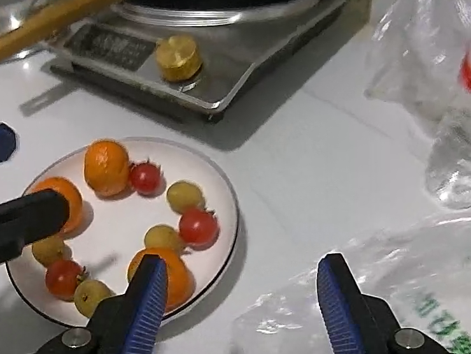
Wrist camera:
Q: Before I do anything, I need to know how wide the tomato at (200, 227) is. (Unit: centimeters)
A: 2.8 cm.
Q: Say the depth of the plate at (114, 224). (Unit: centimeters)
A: 29.2 cm.
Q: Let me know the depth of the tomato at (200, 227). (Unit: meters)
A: 0.265 m.
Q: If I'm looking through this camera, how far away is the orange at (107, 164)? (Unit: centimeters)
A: 29.0 cm.
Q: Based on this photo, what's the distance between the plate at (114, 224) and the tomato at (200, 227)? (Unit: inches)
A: 3.0 in.
